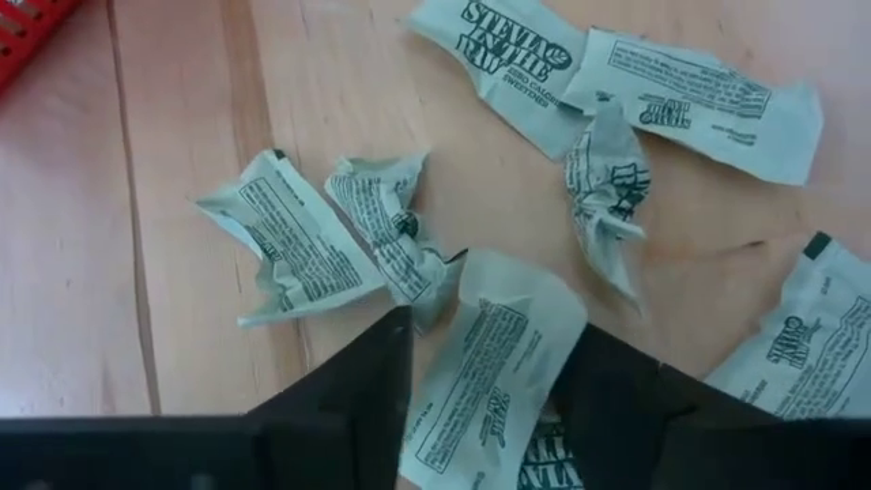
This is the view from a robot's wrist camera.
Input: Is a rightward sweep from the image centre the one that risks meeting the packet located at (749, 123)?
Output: Yes.
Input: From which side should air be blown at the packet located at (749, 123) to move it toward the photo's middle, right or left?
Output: Right.
